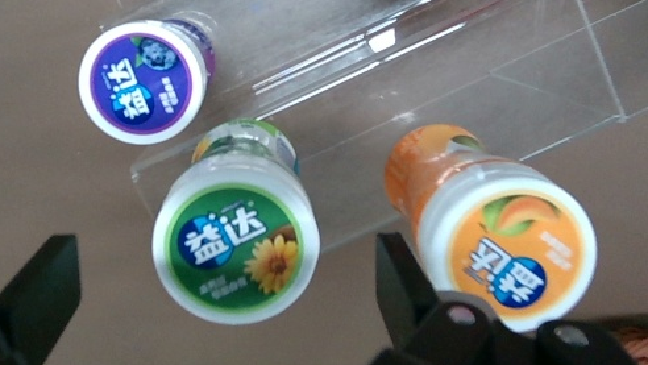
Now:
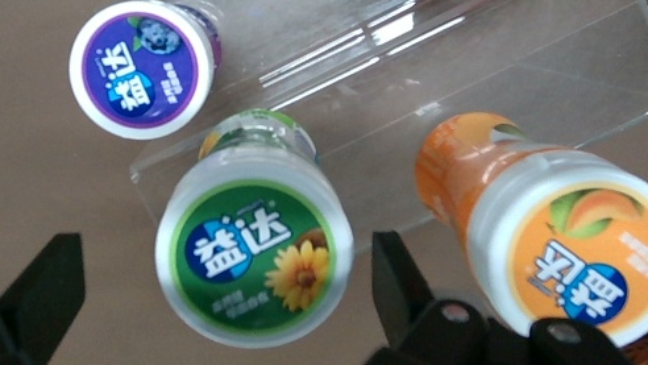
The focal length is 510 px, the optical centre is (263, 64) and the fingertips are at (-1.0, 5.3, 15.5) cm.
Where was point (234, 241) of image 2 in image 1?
[218, 234]
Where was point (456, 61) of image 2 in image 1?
[424, 77]
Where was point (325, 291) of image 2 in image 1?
[294, 277]
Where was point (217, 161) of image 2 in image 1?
[207, 166]
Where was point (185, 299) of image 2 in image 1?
[177, 283]
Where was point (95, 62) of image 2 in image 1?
[101, 76]
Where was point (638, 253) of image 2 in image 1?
[555, 249]
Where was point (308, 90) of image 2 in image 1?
[294, 100]
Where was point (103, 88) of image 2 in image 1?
[108, 99]
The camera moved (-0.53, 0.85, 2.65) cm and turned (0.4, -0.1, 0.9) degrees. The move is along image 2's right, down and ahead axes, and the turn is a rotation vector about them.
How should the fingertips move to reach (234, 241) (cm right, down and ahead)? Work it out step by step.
In image 1: (218, 234)
Lens distortion: small, but the parallax is too slight for a reliable depth
Depth ≈ 13.6 cm
Right of the camera = (x - centre x) × depth / focal length = (234 - 263) × 13.6 / 510 = -0.8 cm
Down from the camera = (y - centre y) × depth / focal length = (241 - 64) × 13.6 / 510 = 4.7 cm
From the fingertips = (right, down, depth) - fingertips = (-0.8, 4.7, 13.6) - (-1.0, 5.3, 15.5) = (0.2, -0.6, -1.9) cm
If I closed now, would that point be between the fingertips? yes
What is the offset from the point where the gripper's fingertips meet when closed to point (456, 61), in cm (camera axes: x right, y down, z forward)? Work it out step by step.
In image 1: (424, 77)
Lens distortion: small
With the camera's turn undone = (424, 77) rotated by (-0.4, 0.1, -0.9) degrees = (425, 78)
Parallax in x = 425 - 456 = -31 px
Pixels from centre = 425 - 263 = 162 px
Depth = (focal length × move right - pixels from centre × move ahead) / parallax = (510 × (-0.53) - 162 × 2.65) / (-31) = (-270.3 - 429.3) / (-31) = -699.6 / (-31) = 22.6 cm
Right of the camera = (x - centre x) × depth / focal length = (456 - 263) × 22.6 / 510 = 8.6 cm
Down from the camera = (y - centre y) × depth / focal length = (61 - 64) × 22.6 / 510 = -0.1 cm
From the fingertips = (right, down, depth) - fingertips = (8.6, -0.1, 22.6) - (-1.0, 5.3, 15.5) = (9.6, -5.4, 7.1) cm
If I closed now, would that point be between the fingertips? no
